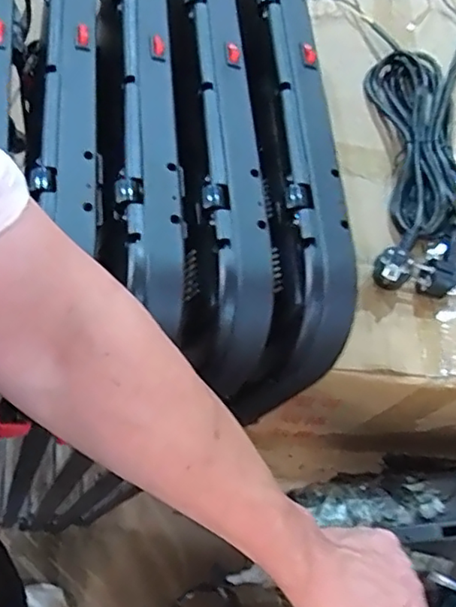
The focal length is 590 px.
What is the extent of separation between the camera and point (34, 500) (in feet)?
4.170

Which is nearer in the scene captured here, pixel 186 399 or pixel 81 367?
pixel 81 367

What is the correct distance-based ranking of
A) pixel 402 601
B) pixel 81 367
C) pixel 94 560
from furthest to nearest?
pixel 94 560 > pixel 402 601 > pixel 81 367

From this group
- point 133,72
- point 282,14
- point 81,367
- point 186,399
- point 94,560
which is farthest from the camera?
point 94,560

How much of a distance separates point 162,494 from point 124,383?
9.2 cm

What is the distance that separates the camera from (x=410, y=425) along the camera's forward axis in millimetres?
629

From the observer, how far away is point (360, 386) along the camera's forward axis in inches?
21.47

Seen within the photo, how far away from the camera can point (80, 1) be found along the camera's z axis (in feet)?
1.814

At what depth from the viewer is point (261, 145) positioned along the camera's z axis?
1.709 feet

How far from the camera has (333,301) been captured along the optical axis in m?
0.459

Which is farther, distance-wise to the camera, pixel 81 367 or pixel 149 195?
pixel 149 195

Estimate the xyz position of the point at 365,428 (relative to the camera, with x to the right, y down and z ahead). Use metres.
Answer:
(0.151, 0.139, 0.650)

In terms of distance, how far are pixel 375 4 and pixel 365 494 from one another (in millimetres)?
603

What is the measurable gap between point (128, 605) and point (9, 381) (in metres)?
1.069

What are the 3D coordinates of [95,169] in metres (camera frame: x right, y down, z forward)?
(-0.106, -0.106, 0.471)

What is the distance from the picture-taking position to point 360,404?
1.909 ft

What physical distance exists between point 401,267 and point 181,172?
0.711 feet

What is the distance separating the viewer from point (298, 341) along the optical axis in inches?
18.37

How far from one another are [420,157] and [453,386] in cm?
25.3

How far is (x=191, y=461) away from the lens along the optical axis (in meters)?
0.370

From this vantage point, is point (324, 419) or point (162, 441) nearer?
point (162, 441)

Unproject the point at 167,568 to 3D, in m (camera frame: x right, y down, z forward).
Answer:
(-0.130, 0.574, 1.234)

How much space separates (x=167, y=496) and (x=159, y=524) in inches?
37.65
